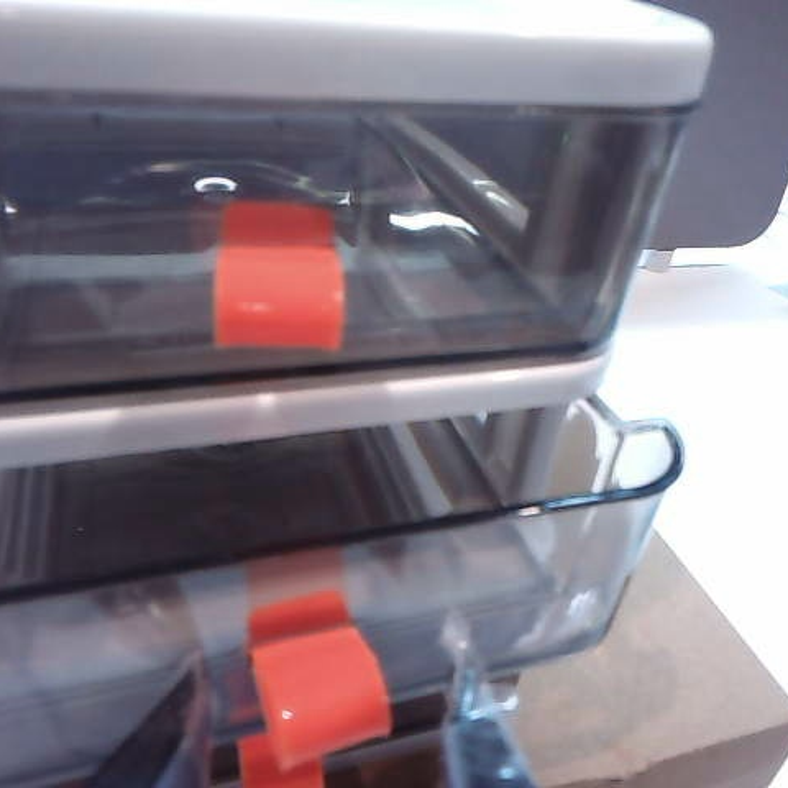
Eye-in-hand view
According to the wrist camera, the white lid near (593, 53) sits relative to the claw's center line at 70 millimetres up.
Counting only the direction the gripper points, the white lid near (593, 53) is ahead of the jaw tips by 57 millimetres.
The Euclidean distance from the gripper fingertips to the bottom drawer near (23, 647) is 60 millimetres.
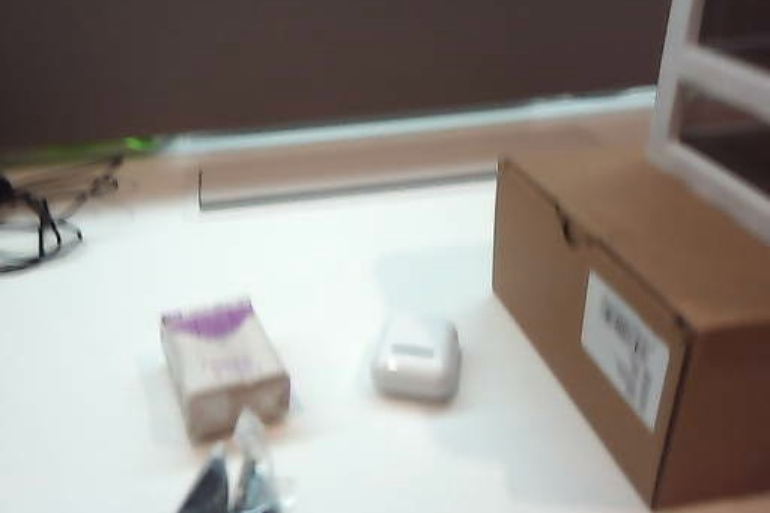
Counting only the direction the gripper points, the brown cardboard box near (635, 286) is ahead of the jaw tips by 171 millimetres.
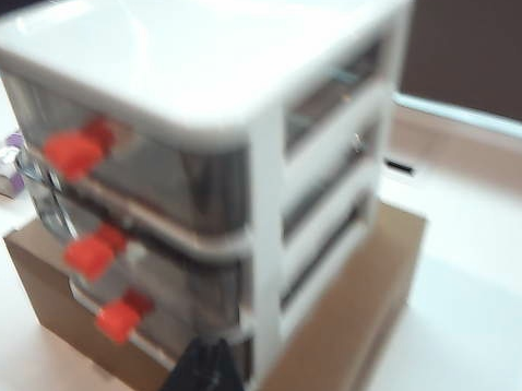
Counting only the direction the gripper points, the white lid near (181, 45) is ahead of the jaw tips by 135 millimetres.
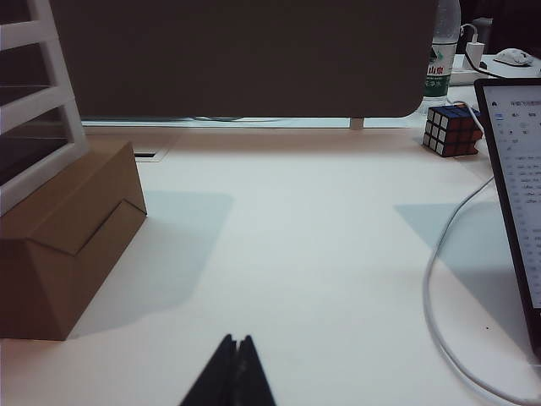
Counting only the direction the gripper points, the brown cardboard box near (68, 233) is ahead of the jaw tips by 168 millimetres.
